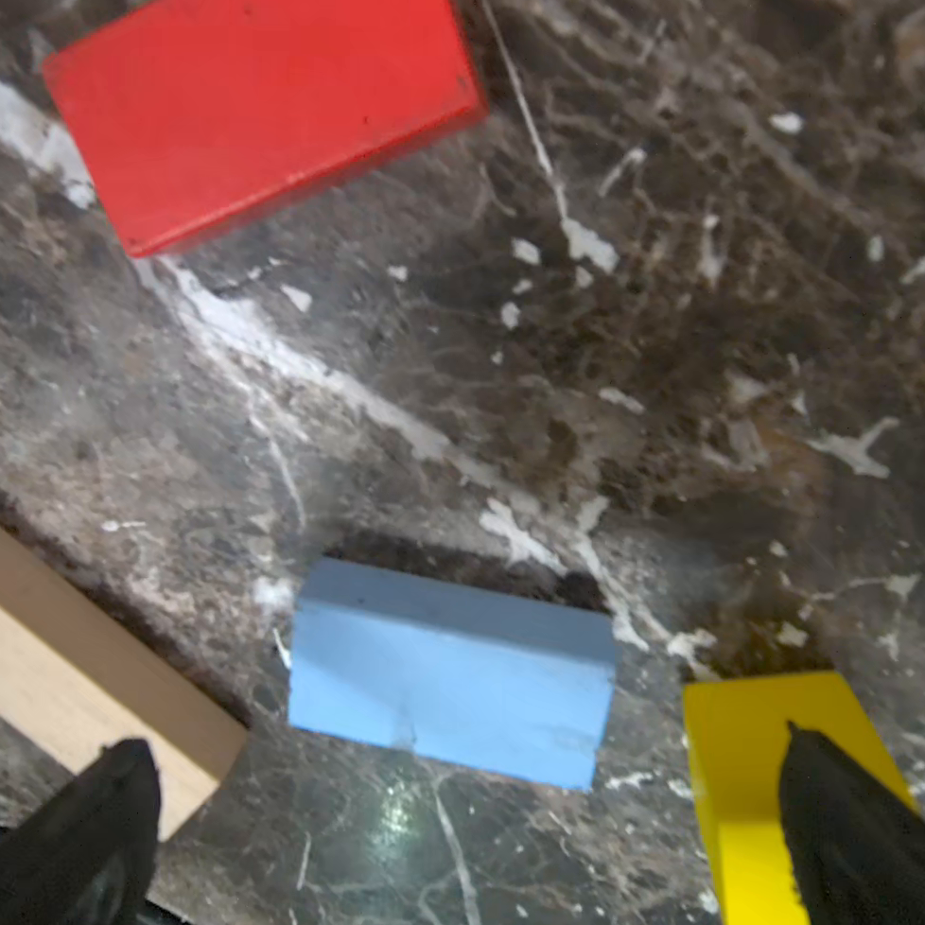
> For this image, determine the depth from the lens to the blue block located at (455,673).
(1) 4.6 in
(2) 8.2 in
(1)
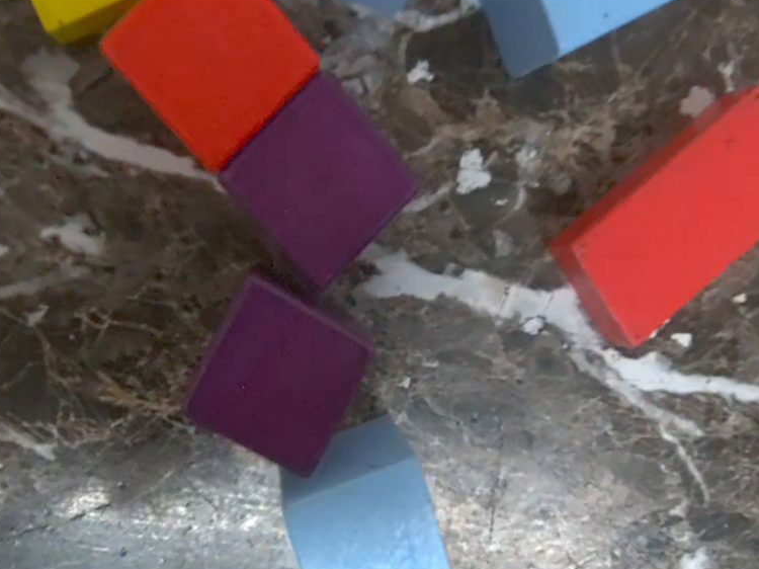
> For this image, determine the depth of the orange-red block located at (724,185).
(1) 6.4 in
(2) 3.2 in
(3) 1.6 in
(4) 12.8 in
(1)
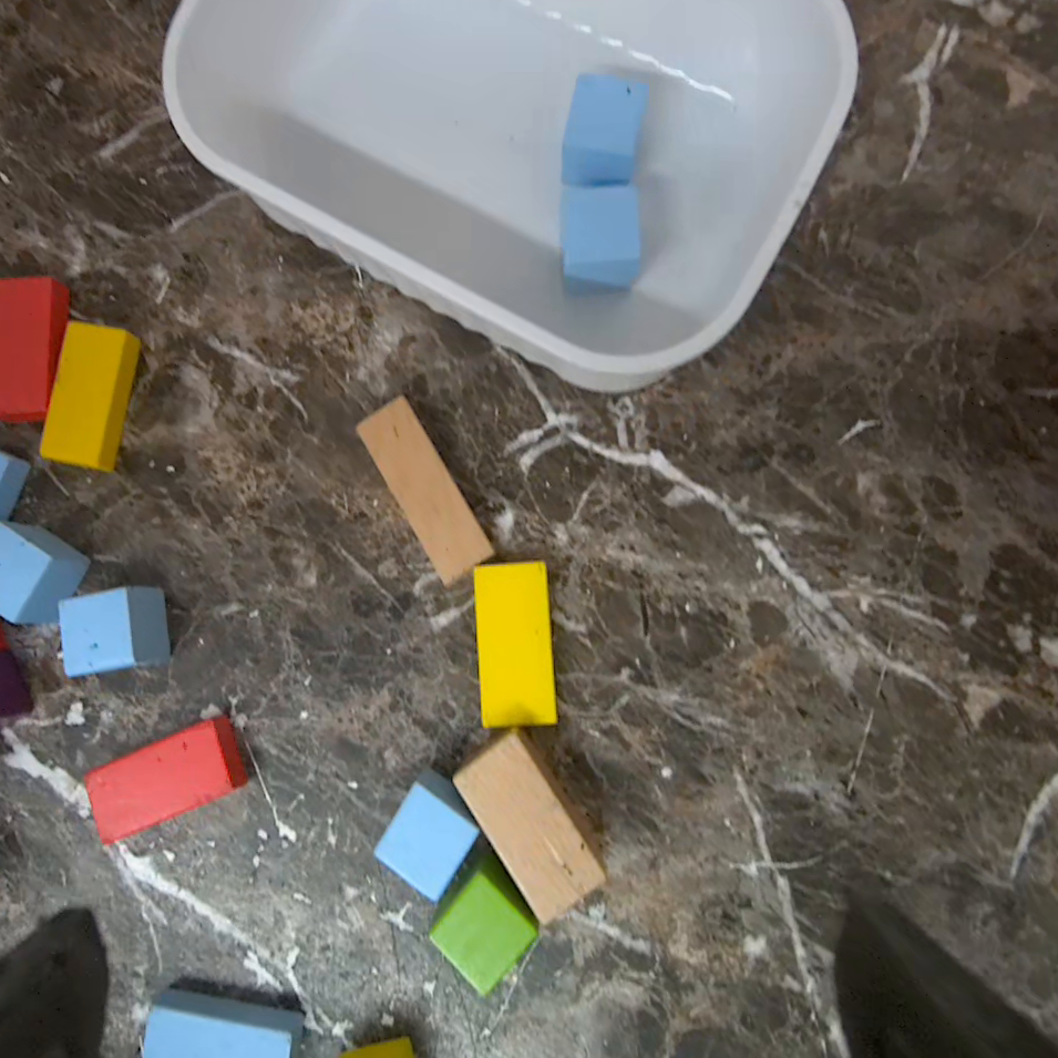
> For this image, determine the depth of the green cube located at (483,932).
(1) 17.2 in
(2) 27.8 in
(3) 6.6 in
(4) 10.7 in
(4)
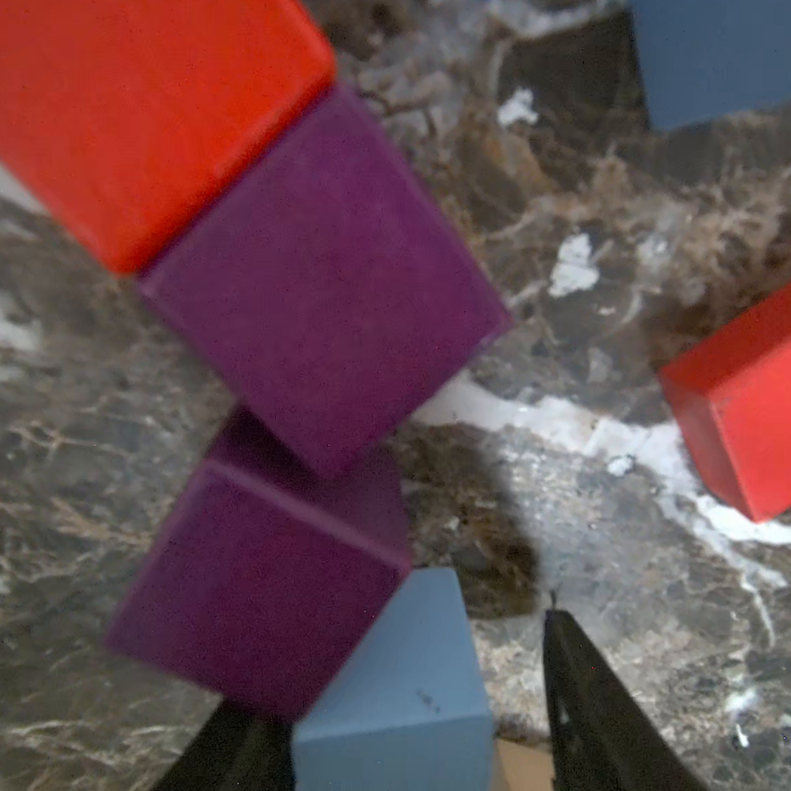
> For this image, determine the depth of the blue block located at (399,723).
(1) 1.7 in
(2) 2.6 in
(2)
